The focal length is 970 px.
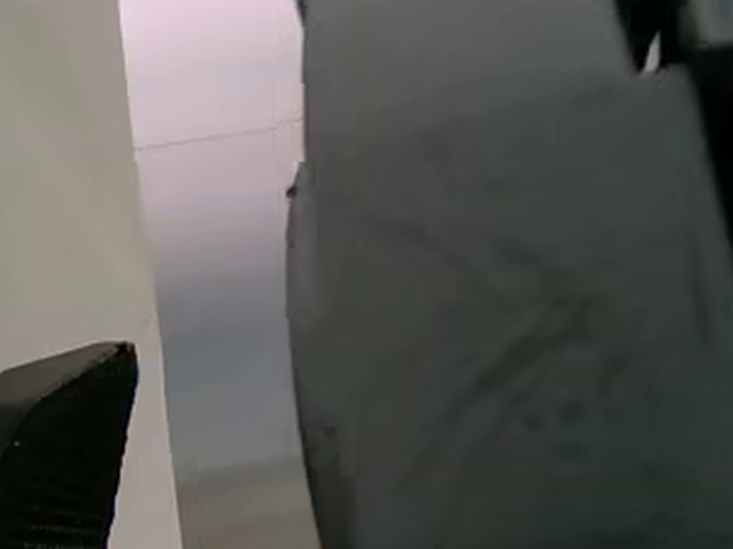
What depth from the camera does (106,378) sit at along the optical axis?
0.317 feet

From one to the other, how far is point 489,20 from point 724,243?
0.026 m

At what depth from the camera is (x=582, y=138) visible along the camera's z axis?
7.0 cm

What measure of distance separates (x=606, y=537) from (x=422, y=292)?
0.021 meters

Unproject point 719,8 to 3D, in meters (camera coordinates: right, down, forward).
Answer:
(0.026, -0.019, 0.071)

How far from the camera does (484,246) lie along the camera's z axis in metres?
0.069

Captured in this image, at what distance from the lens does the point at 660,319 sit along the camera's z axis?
0.066m

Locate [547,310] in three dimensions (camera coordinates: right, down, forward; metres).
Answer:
(0.013, 0.003, 0.067)

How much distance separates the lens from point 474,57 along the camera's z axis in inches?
2.97

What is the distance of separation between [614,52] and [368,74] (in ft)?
0.062

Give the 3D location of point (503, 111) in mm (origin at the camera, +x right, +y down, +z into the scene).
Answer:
(10, -12, 72)

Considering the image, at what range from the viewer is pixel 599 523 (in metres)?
0.064

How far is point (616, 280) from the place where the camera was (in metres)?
0.067

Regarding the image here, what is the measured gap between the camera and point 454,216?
7.0 cm

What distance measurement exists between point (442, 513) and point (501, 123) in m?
0.029

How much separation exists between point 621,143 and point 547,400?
0.76 inches

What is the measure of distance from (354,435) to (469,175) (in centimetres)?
2.1

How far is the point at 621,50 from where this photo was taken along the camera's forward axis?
72 millimetres
